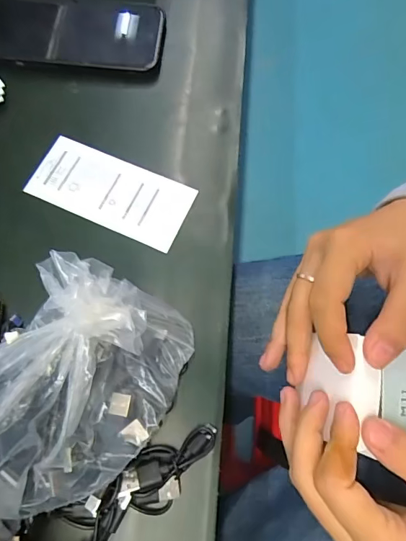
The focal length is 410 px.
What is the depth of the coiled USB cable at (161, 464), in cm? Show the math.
Opposite edges: (208, 423), (139, 512)
True size ≈ 6.5 cm
Size in pixels = √((208 - 139)² + (512 - 423)²) = 113 px
Depth = focal length × true size / size in pixels = 410 × 6.5 / 113 = 23.6 cm
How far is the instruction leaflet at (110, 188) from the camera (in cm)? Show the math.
Opposite edges: (42, 160), (183, 221)
True size ≈ 11.6 cm
Size in pixels = √((183 - 42)² + (221 - 160)²) = 154 px
Depth = focal length × true size / size in pixels = 410 × 11.6 / 154 = 30.9 cm
